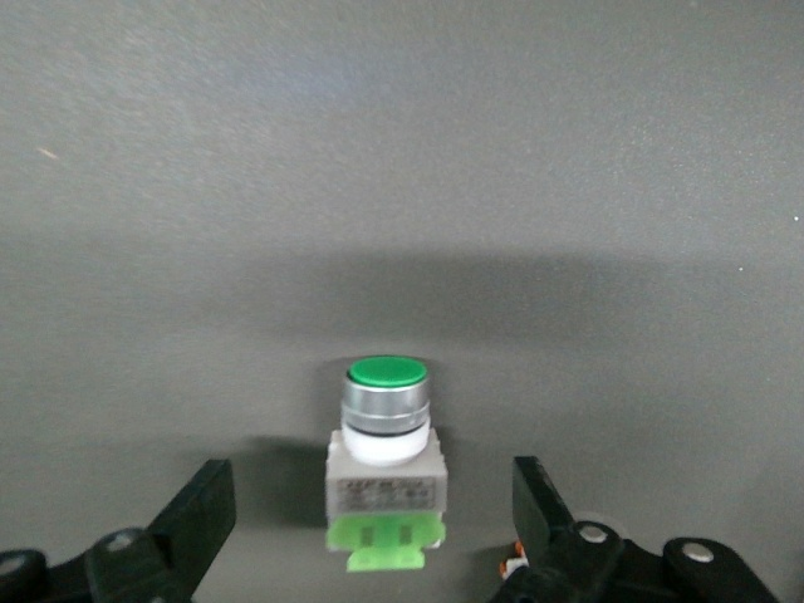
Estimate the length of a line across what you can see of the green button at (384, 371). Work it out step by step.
Actual size ≈ 2.5 cm
Edge pixels: (348, 371), (426, 371)
Size in the image = 426 − 348 = 78 px
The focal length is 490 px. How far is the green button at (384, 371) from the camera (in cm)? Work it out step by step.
Distance = focal length × actual size / size in the image = 490 × 2.5 / 78 = 15.7 cm
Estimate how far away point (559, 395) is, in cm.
17.6
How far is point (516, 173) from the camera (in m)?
0.157
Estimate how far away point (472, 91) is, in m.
0.151
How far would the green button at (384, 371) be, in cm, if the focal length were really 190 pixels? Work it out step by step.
Distance = focal length × actual size / size in the image = 190 × 2.5 / 78 = 6.1 cm
